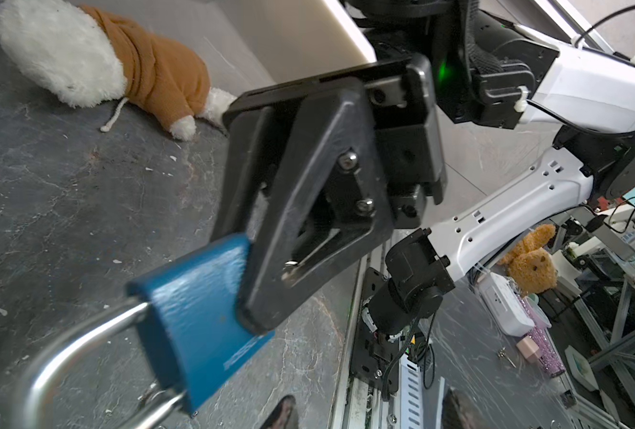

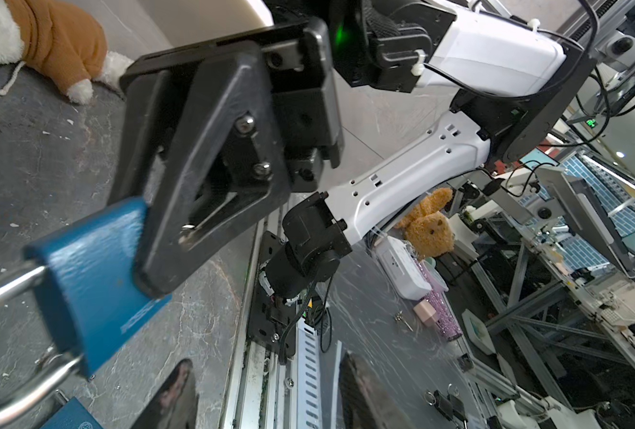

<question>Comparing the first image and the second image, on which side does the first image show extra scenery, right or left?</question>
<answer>left</answer>
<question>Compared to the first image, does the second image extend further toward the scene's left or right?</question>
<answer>right</answer>
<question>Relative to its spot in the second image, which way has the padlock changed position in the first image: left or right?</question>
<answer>right</answer>
